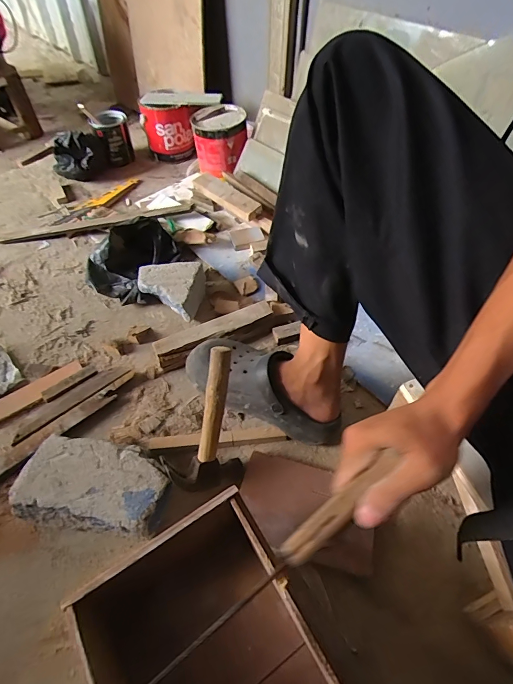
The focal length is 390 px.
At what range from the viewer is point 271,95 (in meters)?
1.007

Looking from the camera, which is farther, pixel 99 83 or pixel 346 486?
pixel 99 83

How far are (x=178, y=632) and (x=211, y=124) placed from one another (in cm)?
110.1

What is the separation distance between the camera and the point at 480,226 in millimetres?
374

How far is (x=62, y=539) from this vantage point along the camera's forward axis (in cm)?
55.9

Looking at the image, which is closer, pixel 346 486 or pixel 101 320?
pixel 346 486

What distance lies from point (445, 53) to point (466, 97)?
10.2 centimetres

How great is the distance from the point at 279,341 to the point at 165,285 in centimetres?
25.6

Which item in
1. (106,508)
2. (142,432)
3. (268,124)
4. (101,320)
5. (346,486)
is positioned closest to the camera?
(346,486)

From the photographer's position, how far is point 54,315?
0.821 metres

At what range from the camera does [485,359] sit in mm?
302

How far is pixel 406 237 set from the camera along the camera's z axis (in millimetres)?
396

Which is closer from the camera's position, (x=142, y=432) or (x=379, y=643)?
(x=379, y=643)

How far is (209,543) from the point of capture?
47.1 centimetres

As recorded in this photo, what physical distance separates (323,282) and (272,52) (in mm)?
805

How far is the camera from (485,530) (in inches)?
12.67

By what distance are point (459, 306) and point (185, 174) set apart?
3.404 feet

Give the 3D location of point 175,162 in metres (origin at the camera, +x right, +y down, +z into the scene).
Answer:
(-0.253, -0.561, 1.210)

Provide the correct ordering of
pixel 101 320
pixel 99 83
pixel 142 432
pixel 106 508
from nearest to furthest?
pixel 106 508, pixel 142 432, pixel 101 320, pixel 99 83

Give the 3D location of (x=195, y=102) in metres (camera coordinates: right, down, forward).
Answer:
(-0.175, -0.687, 1.110)

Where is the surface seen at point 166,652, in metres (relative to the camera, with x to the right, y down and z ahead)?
(-0.094, 0.323, 0.403)

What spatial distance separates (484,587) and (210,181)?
1003 millimetres

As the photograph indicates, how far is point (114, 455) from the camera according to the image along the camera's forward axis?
0.563 m
